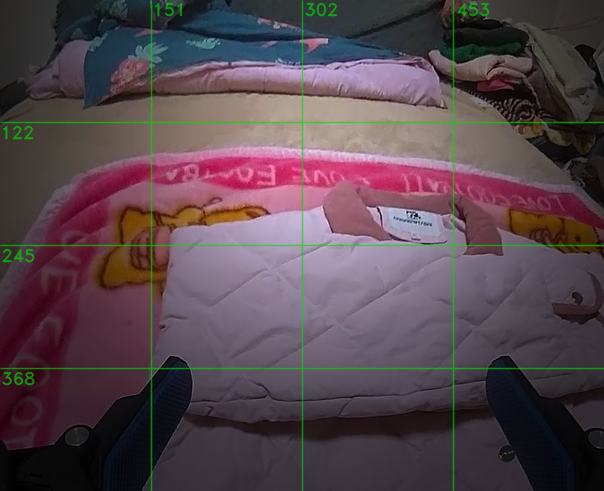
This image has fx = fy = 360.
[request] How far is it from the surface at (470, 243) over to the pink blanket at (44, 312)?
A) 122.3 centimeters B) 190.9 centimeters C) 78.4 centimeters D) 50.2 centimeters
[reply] D) 50.2 centimeters
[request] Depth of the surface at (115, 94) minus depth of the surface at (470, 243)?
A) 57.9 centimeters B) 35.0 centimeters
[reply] A) 57.9 centimeters
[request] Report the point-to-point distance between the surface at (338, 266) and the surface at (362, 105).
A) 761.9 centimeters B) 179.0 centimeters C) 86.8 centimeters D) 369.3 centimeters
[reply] C) 86.8 centimeters
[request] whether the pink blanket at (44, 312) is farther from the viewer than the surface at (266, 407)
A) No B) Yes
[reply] B) Yes
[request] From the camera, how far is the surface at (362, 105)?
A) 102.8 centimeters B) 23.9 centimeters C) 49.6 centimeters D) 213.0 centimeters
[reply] A) 102.8 centimeters
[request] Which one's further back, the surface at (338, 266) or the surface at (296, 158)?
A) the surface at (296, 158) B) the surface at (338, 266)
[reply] A) the surface at (296, 158)
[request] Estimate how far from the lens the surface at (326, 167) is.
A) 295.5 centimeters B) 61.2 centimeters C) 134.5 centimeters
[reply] B) 61.2 centimeters
